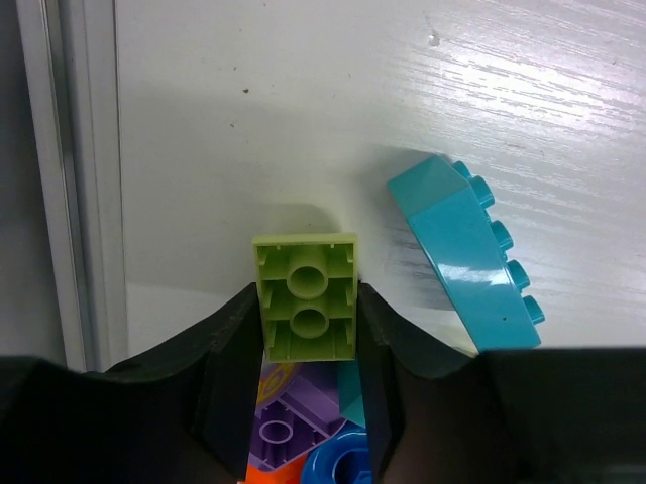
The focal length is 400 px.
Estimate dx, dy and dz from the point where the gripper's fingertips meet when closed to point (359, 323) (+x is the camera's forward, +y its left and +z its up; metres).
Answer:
(-0.026, -0.017, -0.007)

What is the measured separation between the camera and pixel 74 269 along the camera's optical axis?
0.555 feet

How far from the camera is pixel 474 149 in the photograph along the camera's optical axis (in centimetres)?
12.9

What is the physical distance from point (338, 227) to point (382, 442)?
7.8 centimetres

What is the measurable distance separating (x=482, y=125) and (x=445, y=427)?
4.12 inches

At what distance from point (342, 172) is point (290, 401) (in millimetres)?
85

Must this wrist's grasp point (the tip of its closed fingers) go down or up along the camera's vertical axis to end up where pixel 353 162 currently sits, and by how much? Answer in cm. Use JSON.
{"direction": "up", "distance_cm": 4.5}

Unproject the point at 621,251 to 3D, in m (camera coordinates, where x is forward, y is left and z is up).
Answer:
(0.147, -0.111, -0.003)

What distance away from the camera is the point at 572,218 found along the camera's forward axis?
14.1 cm

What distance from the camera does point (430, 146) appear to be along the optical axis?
12.8 centimetres

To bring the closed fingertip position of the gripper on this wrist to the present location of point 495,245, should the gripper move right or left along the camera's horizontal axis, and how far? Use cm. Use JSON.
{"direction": "right", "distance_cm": 5.3}

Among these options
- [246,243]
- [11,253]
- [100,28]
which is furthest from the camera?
[11,253]

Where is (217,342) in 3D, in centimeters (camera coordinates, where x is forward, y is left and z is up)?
(8.9, 2.5, -2.3)

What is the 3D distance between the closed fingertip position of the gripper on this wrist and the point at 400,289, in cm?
3.5

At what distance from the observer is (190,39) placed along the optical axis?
4.44 inches

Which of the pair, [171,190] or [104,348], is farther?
[104,348]

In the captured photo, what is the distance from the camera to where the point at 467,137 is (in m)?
0.127

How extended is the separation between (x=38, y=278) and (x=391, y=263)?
0.516 feet

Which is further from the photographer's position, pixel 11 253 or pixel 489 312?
pixel 11 253

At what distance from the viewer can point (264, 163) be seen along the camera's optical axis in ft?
0.425

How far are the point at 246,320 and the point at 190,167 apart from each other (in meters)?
0.054

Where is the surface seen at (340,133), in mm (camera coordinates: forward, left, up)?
(126, -4, 35)

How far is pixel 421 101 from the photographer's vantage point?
12.2 cm

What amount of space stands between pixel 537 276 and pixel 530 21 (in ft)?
0.293

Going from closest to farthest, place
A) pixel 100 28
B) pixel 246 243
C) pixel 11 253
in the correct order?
pixel 100 28
pixel 246 243
pixel 11 253

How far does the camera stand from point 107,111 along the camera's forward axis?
12.4cm
